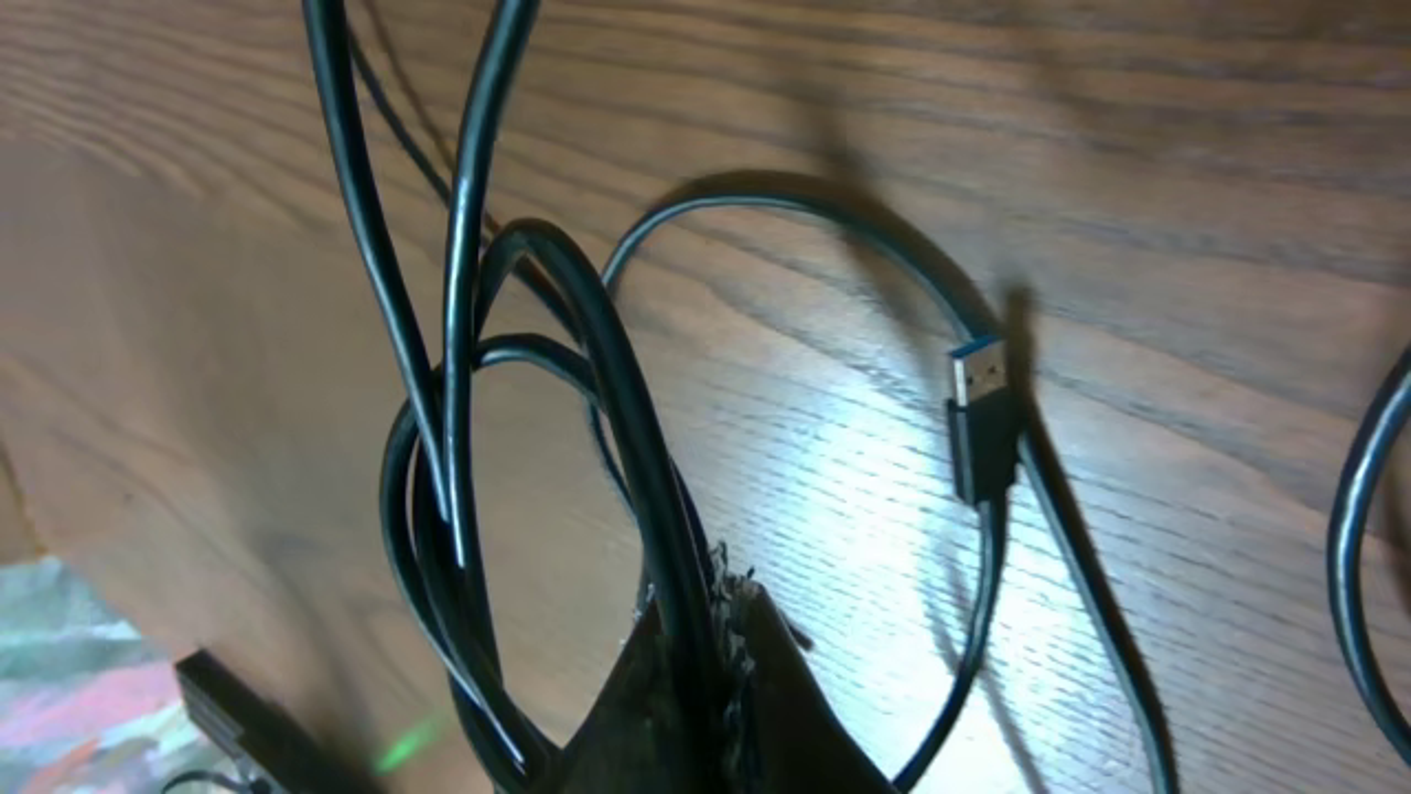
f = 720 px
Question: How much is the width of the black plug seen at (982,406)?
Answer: About 1.8 centimetres

